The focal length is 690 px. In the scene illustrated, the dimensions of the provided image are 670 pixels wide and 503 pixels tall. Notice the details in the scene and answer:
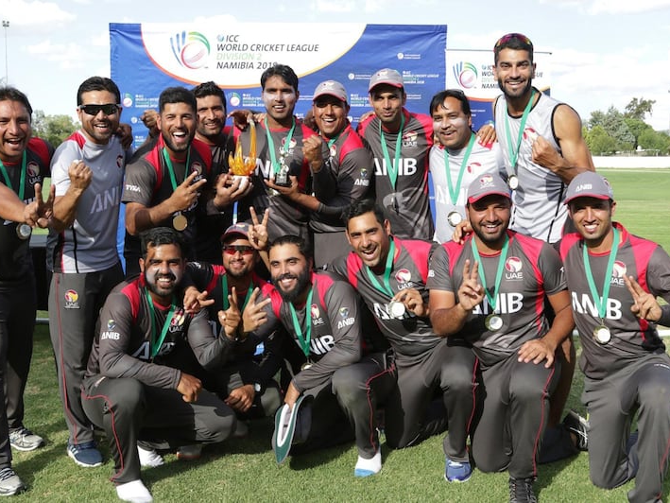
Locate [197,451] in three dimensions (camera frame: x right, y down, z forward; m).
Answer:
(-0.97, 1.41, 4.87)

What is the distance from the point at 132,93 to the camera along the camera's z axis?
9.16 m

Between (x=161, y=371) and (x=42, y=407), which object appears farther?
(x=42, y=407)

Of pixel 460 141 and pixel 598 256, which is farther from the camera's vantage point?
pixel 460 141

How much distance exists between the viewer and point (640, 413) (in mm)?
4165

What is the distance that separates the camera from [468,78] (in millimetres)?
9557

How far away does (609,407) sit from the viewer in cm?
441

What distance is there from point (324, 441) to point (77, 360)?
1.88m

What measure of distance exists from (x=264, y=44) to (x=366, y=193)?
414 centimetres

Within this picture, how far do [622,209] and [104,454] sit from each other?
21.8 meters

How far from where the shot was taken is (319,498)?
423 centimetres

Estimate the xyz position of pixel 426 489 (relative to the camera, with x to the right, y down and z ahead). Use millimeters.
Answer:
(577, 1498, 4373)

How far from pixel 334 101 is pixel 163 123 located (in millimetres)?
1389

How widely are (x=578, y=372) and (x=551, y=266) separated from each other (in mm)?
2786

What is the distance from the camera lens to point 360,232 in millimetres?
4931

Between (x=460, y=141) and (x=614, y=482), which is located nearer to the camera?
(x=614, y=482)

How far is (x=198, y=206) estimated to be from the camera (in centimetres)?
565

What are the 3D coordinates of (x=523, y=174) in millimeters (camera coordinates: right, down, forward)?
(1433, -587, 5305)

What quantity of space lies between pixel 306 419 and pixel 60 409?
93.5 inches

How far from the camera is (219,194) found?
525 cm

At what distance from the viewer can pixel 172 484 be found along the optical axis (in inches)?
176
